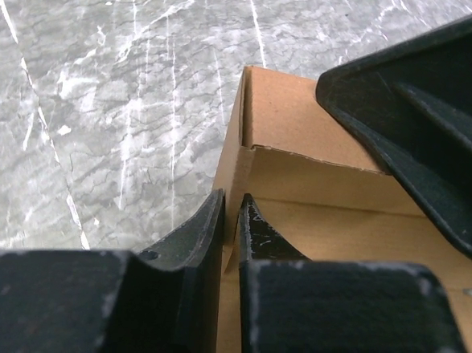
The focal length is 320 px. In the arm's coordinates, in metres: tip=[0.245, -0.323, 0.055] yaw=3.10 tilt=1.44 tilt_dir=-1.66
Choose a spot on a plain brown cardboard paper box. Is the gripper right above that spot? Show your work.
Plain brown cardboard paper box: at (319, 188)
Spot straight below the gripper: (233, 199)
Gap right in the picture ≈ 0.061 m
Gap up in the picture ≈ 0.027 m
Picture right, in the arm's axes = (cos(yaw), sin(yaw)) = (cos(3.10), sin(3.10)) = (-0.999, 0.042)
Picture up, in the arm's axes = (-sin(yaw), cos(yaw)) = (-0.042, -0.999)
Move = gap right × picture right + gap up × picture up = 0.061 × (-0.999, 0.042) + 0.027 × (-0.042, -0.999) = (-0.062, -0.024) m
Goal = tip + move = (0.245, -0.323) + (-0.062, -0.024) = (0.183, -0.347) m
Length of the move = √((-0.062)² + (-0.024)²) = 0.066 m
Lined up (within 0.02 m)? 0.066 ≥ 0.02, so no
